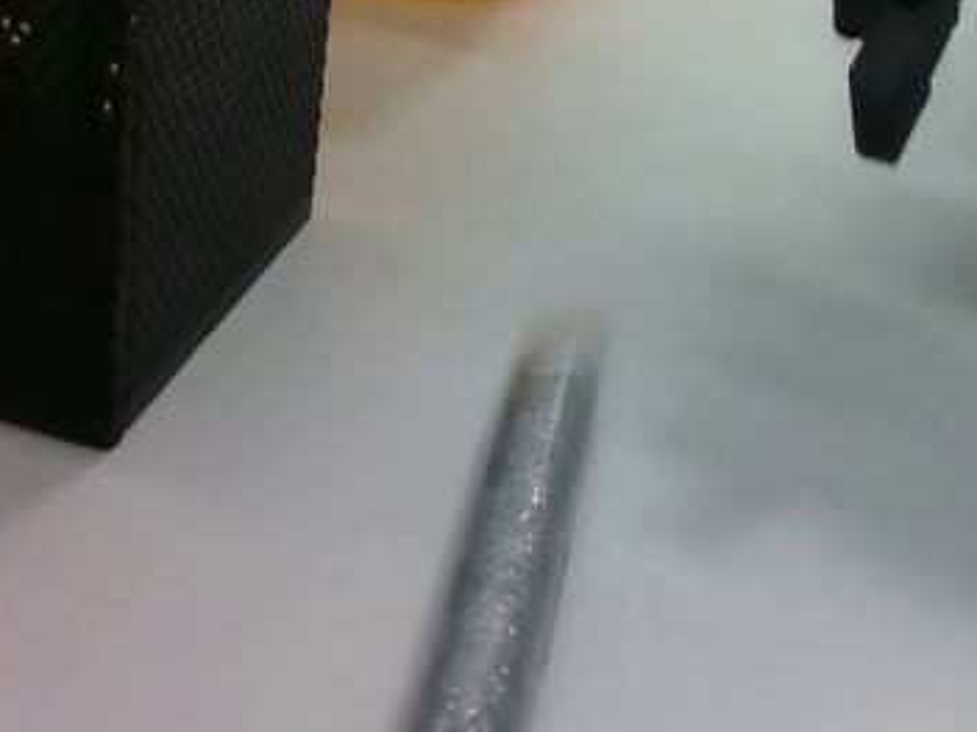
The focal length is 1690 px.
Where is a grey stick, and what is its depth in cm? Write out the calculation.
Location: (499, 558)
Edges: (461, 540), (565, 568)
Size in the image = sqrt((565 - 461)^2 + (568 - 540)^2) = 108 px
Real size ≈ 1.5 cm
Distance from the camera = focal length * real size / size in the image = 1690 * 1.5 / 108 = 23.5 cm
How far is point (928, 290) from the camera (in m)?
0.329
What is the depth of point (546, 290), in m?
0.308
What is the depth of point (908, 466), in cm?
28.2
